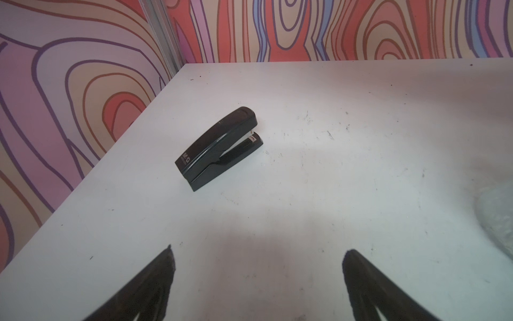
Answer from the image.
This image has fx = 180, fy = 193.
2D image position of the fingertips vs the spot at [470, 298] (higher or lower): higher
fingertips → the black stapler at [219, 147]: 4.8 in
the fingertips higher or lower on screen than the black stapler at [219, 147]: lower
